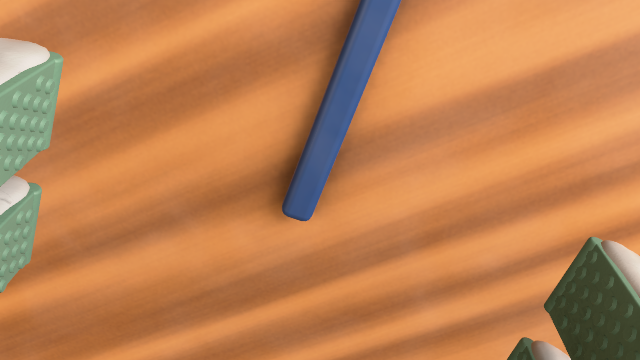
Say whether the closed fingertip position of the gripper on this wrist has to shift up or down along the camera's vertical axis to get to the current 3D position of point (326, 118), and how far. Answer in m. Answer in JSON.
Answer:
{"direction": "up", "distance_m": 0.039}

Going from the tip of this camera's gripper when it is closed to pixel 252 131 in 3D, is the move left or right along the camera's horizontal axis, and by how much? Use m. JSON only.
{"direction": "left", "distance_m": 0.024}

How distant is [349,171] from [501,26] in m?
0.08

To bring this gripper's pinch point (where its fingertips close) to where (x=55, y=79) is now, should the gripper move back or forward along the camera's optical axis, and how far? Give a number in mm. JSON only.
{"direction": "back", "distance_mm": 19}

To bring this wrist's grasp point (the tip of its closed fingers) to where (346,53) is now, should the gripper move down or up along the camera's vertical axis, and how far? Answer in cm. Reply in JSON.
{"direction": "up", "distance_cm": 6.2}

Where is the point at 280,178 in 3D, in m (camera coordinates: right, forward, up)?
(-0.017, 0.267, 0.001)

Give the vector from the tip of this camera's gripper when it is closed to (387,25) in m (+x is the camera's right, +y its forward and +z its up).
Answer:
(0.029, 0.090, 0.071)

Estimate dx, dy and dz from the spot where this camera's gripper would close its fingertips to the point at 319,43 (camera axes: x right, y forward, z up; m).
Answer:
(0.004, 0.103, 0.068)

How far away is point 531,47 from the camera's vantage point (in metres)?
0.24

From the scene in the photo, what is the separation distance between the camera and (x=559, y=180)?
0.863ft

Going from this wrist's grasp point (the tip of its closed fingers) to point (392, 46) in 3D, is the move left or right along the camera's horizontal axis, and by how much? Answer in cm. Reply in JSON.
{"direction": "right", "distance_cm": 3.2}

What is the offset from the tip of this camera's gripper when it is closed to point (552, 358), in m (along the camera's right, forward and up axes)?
(0.056, 0.003, -0.025)

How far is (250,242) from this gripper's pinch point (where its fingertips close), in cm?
15.1

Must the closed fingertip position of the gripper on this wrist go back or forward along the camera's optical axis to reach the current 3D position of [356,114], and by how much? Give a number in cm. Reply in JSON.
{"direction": "forward", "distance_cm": 11.6}

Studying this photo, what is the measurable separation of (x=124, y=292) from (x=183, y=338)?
0.04 metres

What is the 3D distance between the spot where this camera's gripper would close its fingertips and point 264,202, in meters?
0.14

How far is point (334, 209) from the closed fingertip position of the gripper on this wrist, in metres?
0.14

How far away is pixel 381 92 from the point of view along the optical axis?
24.7cm

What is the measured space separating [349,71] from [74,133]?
12.0 centimetres

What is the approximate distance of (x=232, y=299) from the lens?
298 mm
